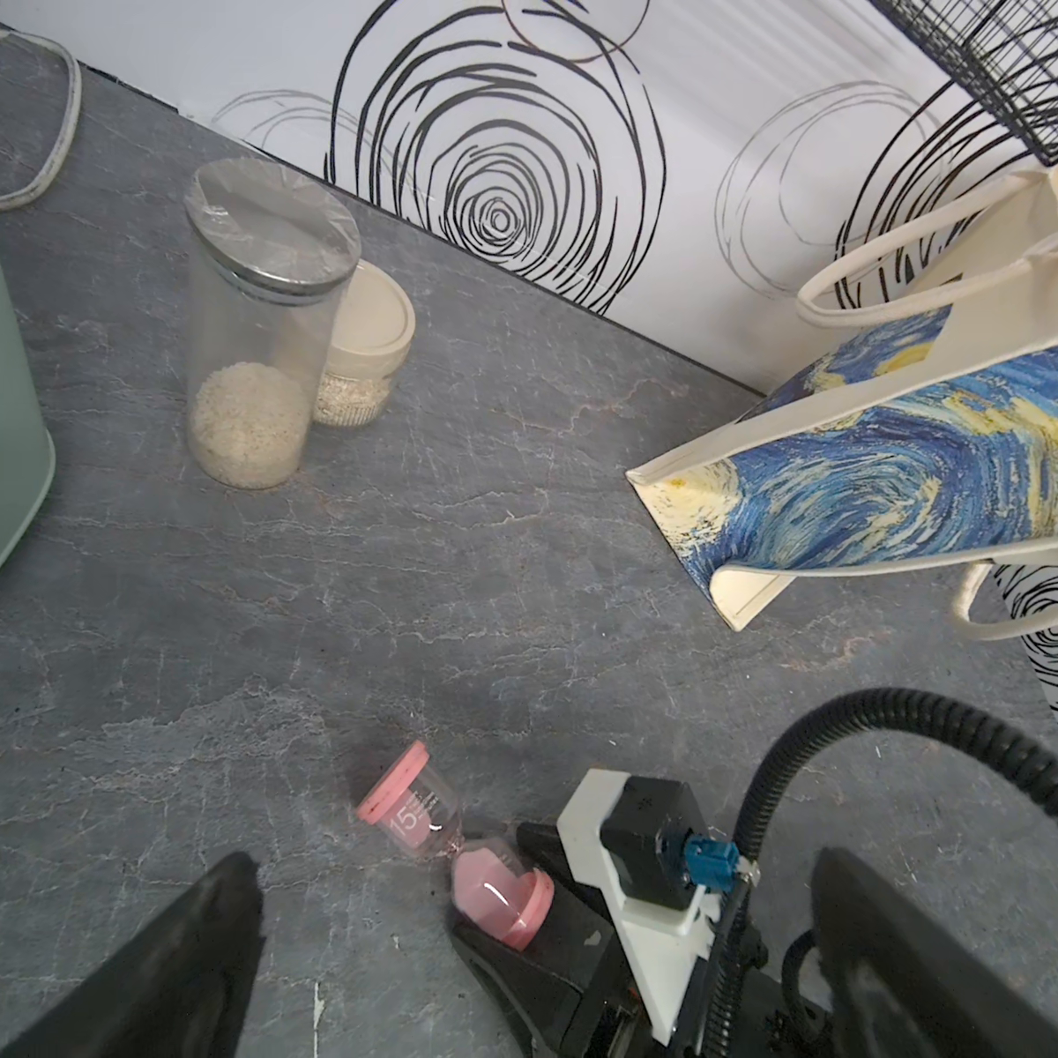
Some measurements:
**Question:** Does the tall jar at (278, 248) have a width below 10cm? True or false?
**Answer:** True

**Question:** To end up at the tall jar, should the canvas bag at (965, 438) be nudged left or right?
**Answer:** left

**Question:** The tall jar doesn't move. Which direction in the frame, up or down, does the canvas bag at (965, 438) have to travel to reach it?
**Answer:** up

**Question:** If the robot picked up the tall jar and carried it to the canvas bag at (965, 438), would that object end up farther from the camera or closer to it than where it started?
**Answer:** farther

